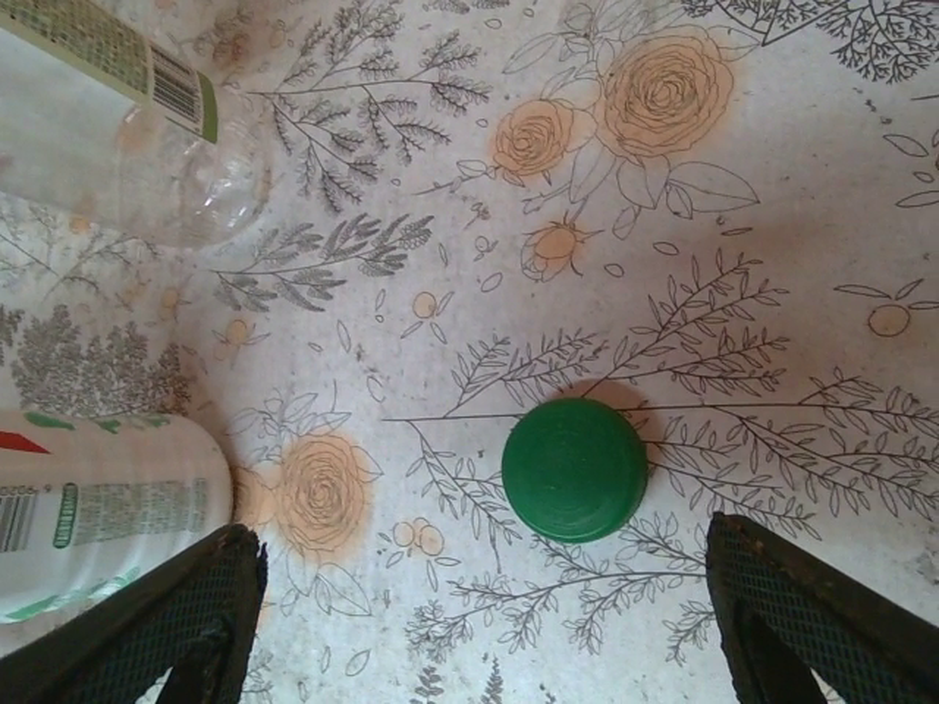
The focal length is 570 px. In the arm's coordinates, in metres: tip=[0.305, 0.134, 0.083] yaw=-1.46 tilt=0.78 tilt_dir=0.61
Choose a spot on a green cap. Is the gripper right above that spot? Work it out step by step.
Green cap: at (575, 468)
Spot straight below the gripper: (581, 520)
Error right in the picture ≈ -0.001 m
Error up in the picture ≈ 0.013 m
Picture right, in the arm's axes = (cos(yaw), sin(yaw)) = (cos(-1.46), sin(-1.46)) = (0.111, -0.994)
Picture up, in the arm's axes = (-sin(yaw), cos(yaw)) = (0.994, 0.111)
Move = error right * picture right + error up * picture up = -0.001 * (0.111, -0.994) + 0.013 * (0.994, 0.111) = (0.013, 0.002) m
Target = tip + move = (0.305, 0.134) + (0.013, 0.002) = (0.318, 0.136) m
Length of the move = sqrt(0.013^2 + 0.002^2) = 0.013 m
Lined up (within 0.02 m)? 0.013 < 0.02, so yes
